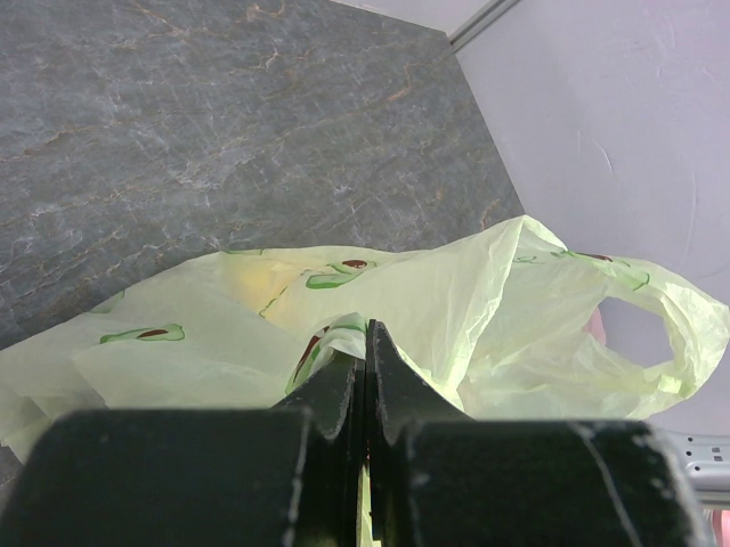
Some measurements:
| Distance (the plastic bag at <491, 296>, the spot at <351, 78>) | 55 cm |
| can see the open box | No |
